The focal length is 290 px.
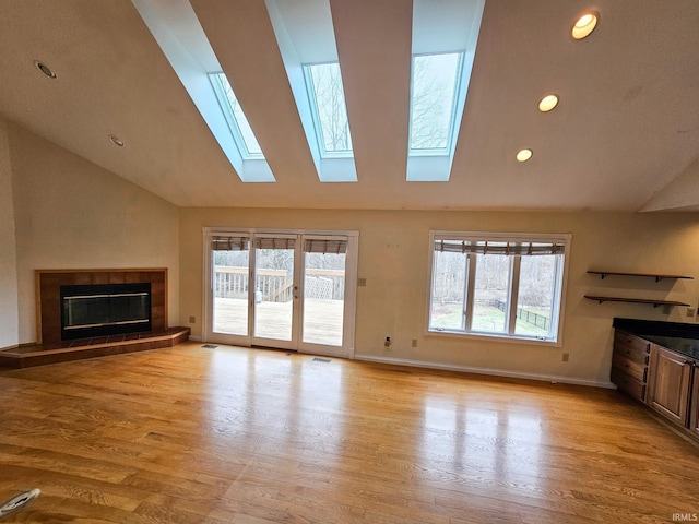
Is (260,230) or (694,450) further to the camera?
(260,230)

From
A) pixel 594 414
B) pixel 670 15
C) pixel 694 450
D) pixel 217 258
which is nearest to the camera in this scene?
pixel 670 15

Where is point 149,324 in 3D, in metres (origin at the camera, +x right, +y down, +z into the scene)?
(-3.32, 1.04, 4.88)

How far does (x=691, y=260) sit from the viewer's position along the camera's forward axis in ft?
11.8

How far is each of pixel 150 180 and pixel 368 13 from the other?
387 cm

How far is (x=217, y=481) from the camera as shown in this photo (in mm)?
2088

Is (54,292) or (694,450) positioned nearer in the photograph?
(694,450)

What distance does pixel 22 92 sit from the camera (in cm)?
302

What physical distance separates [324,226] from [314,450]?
2997mm

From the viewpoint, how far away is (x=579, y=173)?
3.20 m

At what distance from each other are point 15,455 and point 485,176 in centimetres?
494

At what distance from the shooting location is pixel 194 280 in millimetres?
5090

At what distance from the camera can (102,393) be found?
126 inches

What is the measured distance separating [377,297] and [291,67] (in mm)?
3054

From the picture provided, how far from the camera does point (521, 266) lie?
160 inches

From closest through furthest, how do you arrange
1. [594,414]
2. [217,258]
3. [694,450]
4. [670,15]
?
[670,15]
[694,450]
[594,414]
[217,258]

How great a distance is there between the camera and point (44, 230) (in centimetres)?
389

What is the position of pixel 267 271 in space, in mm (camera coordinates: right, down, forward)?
(-1355, 153, 4840)

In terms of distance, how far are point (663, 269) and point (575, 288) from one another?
991 millimetres

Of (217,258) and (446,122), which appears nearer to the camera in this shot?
(446,122)

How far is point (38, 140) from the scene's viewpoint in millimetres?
3752

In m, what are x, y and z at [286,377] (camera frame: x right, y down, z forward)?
(-0.81, 1.49, 3.80)

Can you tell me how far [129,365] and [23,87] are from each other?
331cm
